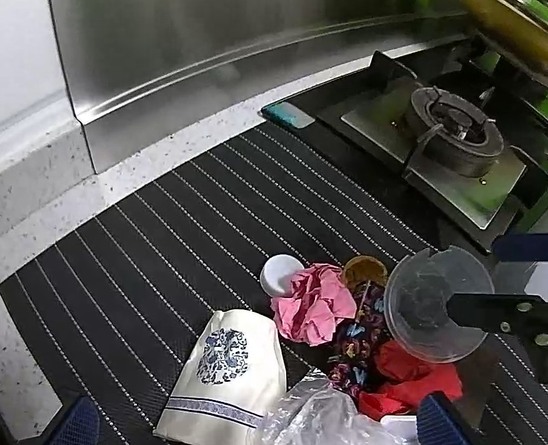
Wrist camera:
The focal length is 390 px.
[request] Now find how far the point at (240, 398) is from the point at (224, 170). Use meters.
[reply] approximately 0.212 m
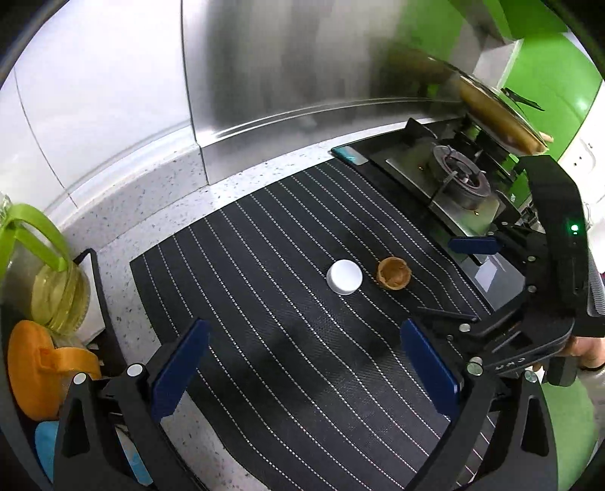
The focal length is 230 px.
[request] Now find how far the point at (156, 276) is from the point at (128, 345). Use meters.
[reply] approximately 0.076 m
